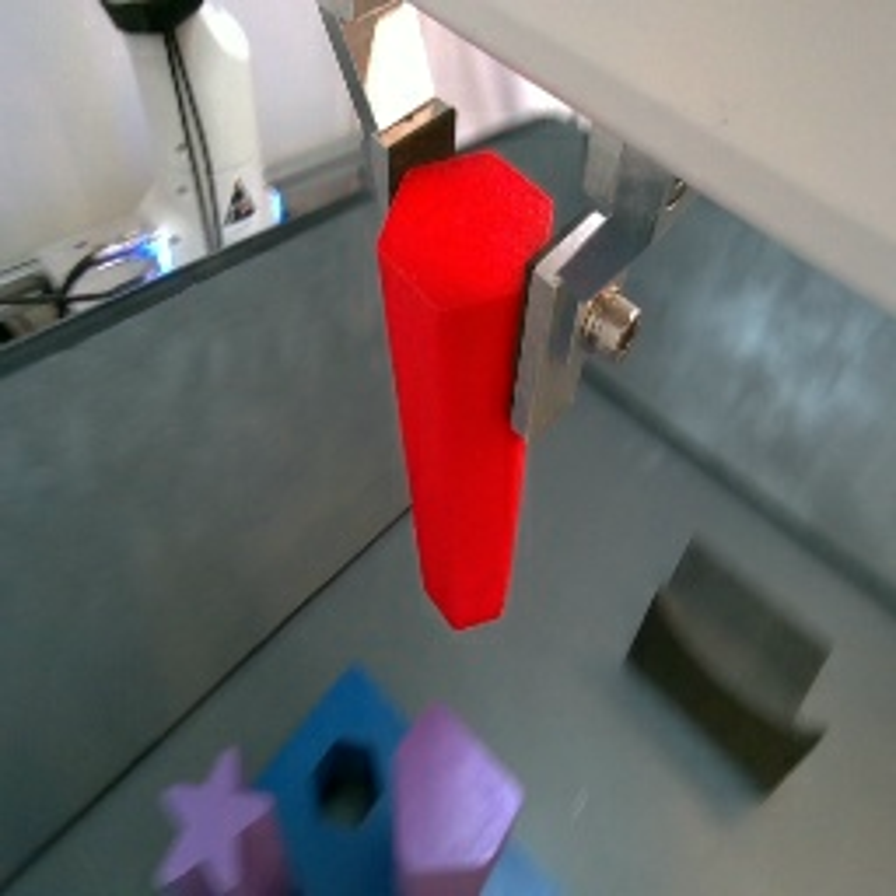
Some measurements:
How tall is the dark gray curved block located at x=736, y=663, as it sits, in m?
approximately 0.064 metres
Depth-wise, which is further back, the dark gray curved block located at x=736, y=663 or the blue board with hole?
the dark gray curved block
